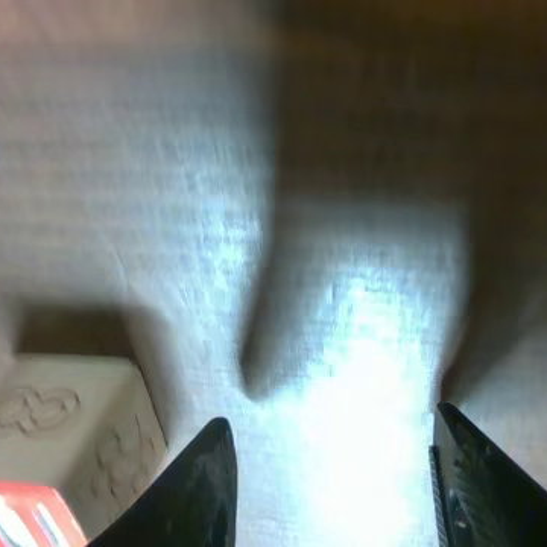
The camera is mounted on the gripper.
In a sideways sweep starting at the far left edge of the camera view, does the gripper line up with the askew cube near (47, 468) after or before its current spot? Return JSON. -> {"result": "before"}
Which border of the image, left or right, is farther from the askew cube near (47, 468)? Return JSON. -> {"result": "right"}
